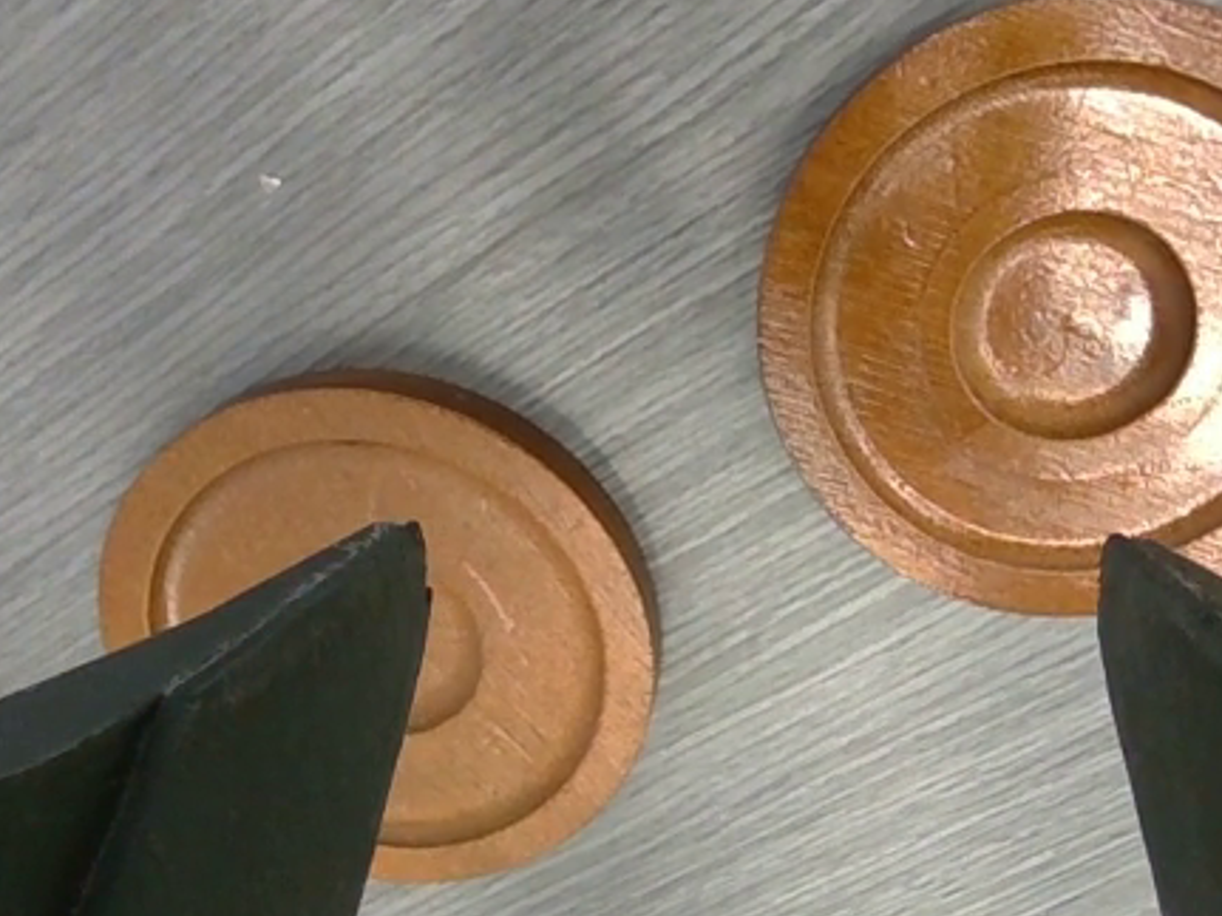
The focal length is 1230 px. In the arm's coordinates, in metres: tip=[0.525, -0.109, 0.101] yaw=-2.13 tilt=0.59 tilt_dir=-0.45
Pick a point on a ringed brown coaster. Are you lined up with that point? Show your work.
Ringed brown coaster: pixel (1092, 256)
Going straight down, the gripper lands at: (791, 395)
Error right in the picture ≈ 0.051 m
Error up in the picture ≈ 0.025 m
Picture right, in the arm's axes = (cos(yaw), sin(yaw)) = (cos(-2.13), sin(-2.13)) = (-0.531, -0.848)
Picture up, in the arm's axes = (-sin(yaw), cos(yaw)) = (0.848, -0.531)
Move = error right × picture right + error up × picture up = 0.051 × (-0.531, -0.848) + 0.025 × (0.848, -0.531) = (-0.006, -0.057) m
Target = tip + move = (0.525, -0.109) + (-0.006, -0.057) = (0.519, -0.166) m
Length of the move = √((-0.006)² + (-0.057)²) = 0.057 m
Lined up (within 0.02 m)? 0.057 ≥ 0.02, so no
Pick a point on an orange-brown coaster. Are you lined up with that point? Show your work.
Orange-brown coaster: pixel (350, 452)
Going straight down, the gripper lands at: (791, 395)
Error right in the picture ≈ -0.081 m
Error up in the picture ≈ -0.013 m
Picture right, in the arm's axes = (cos(yaw), sin(yaw)) = (cos(-2.13), sin(-2.13)) = (-0.531, -0.848)
Picture up, in the arm's axes = (-sin(yaw), cos(yaw)) = (0.848, -0.531)
Move = error right × picture right + error up × picture up = -0.081 × (-0.531, -0.848) + (-0.013) × (0.848, -0.531) = (0.032, 0.076) m
Target = tip + move = (0.525, -0.109) + (0.032, 0.076) = (0.557, -0.033) m
Length of the move = √(0.032² + 0.076²) = 0.082 m
Lined up (within 0.02 m)? 0.082 ≥ 0.02, so no
